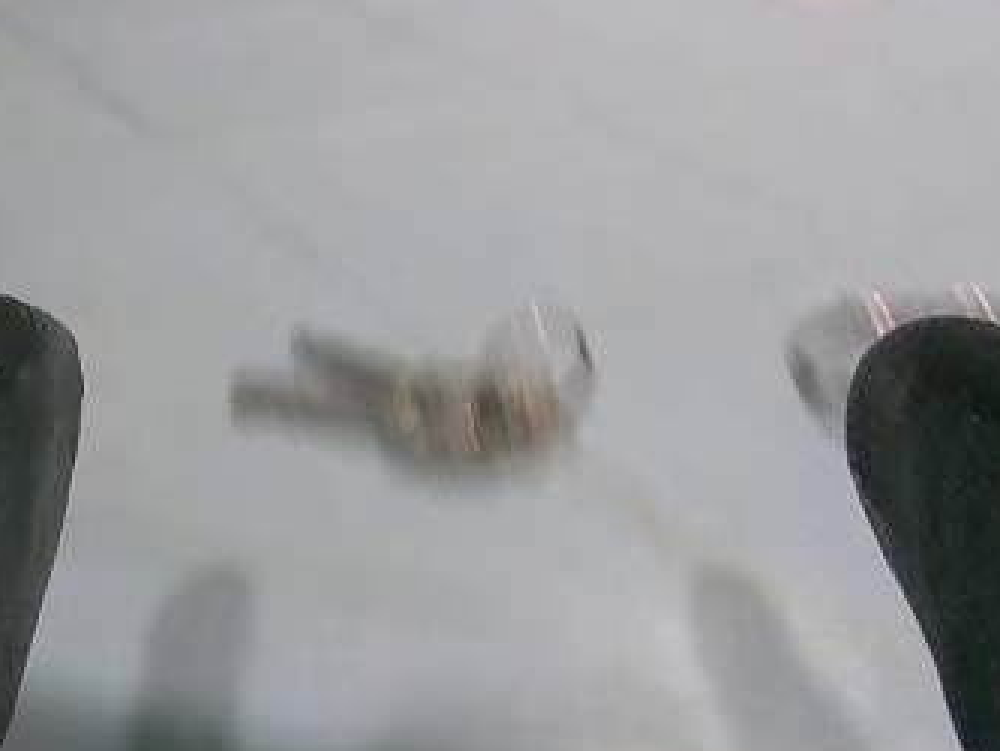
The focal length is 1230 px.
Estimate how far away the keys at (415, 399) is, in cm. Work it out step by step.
True size ≈ 7.2 cm
Endpoints: (236, 417), (592, 383)
Size in the image = √((592 - 236)² + (417 - 383)²) = 358 px
Depth = focal length × true size / size in the image = 1230 × 7.2 / 358 = 24.7 cm
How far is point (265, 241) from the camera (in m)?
0.307
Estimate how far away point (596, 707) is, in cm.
18.0
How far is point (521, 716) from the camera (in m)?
0.179
